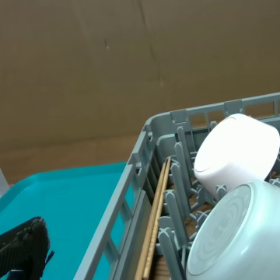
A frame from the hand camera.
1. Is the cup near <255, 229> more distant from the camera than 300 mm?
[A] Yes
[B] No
B
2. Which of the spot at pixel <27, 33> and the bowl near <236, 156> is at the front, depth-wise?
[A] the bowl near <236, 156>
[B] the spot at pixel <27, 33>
A
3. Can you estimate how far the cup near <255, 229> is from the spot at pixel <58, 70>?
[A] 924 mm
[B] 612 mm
B
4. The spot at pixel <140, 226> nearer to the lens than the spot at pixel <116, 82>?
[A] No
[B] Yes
B
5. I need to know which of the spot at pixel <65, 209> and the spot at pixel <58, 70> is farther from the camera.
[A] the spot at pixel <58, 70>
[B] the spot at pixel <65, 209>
A
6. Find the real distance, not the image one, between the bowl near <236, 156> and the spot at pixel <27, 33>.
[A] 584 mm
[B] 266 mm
A
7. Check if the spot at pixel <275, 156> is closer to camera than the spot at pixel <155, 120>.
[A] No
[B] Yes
B
